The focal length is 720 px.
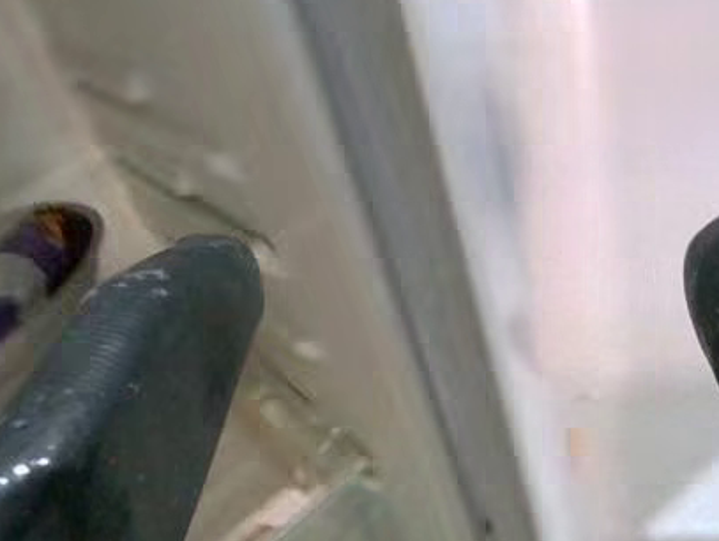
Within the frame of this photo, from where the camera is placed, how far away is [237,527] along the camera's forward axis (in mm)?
452

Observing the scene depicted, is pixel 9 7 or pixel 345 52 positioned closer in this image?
pixel 345 52

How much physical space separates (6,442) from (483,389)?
237 mm

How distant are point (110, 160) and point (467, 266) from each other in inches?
14.69

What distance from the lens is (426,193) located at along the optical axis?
9.08 inches

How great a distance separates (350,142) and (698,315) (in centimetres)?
17.1

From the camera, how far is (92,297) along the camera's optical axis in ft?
0.250

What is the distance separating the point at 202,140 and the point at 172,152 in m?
0.055

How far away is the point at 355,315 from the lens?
0.342 meters

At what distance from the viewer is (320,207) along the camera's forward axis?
29.9 centimetres

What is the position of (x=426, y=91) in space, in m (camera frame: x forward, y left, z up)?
(0.199, -0.019, 0.050)

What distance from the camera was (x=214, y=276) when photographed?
0.085 m

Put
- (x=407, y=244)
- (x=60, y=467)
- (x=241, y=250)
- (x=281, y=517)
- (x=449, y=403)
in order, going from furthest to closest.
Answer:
(x=281, y=517) → (x=449, y=403) → (x=407, y=244) → (x=241, y=250) → (x=60, y=467)

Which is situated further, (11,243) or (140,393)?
(11,243)

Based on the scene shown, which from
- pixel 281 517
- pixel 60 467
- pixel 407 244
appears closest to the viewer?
pixel 60 467

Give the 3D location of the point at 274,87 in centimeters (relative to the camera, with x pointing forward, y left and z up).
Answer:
(26.7, 3.1, 6.7)

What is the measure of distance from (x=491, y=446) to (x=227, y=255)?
0.245 m

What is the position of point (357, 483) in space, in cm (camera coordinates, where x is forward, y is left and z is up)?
(46.9, 0.0, -13.4)

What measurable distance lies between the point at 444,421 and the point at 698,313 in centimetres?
25.6

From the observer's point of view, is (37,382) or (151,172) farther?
(151,172)

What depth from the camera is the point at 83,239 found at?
38.1 cm

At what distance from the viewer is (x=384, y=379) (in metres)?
0.365

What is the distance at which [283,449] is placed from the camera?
487 mm
